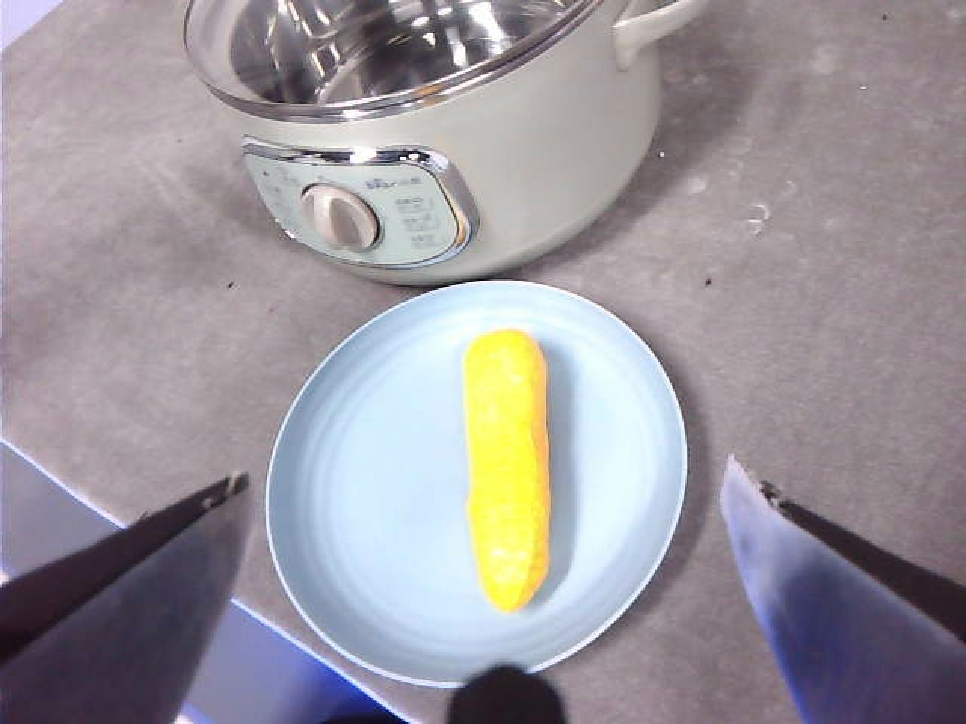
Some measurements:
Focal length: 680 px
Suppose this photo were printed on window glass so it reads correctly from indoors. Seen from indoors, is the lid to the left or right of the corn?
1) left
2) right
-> 1
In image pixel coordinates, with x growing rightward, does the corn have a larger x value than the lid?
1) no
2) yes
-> 2
